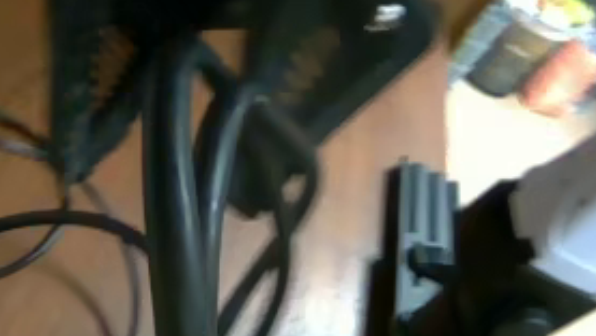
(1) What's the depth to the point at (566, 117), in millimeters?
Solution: 2614
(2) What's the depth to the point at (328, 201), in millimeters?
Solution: 609
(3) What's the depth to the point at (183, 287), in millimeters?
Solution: 84
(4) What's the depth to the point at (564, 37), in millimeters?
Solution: 2332
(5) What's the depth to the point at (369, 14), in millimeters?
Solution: 181
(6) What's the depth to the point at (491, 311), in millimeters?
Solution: 433
